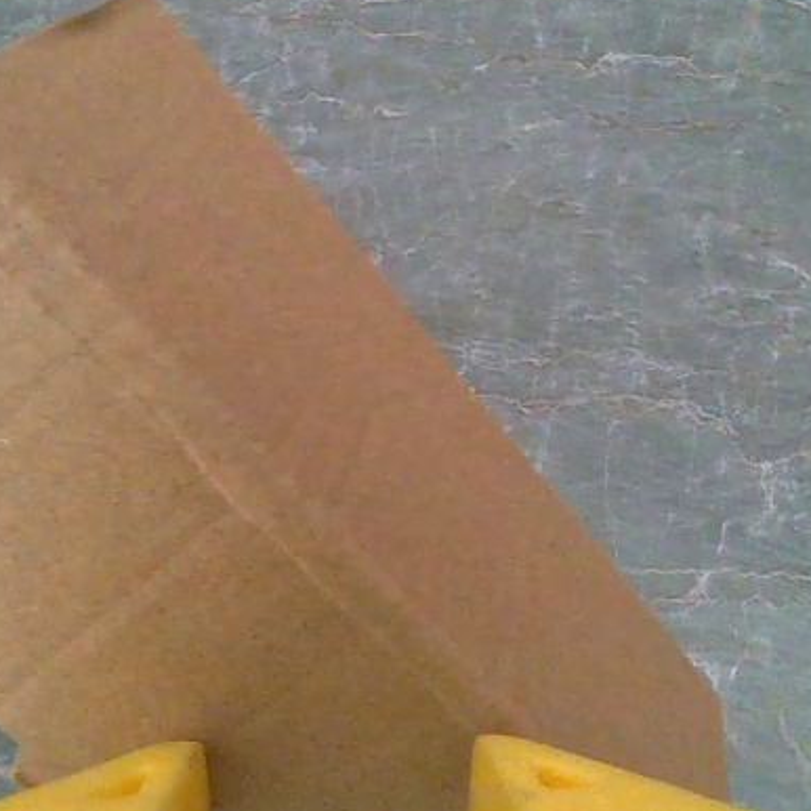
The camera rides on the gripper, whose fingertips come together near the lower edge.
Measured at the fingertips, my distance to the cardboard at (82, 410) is 5.0 centimeters.
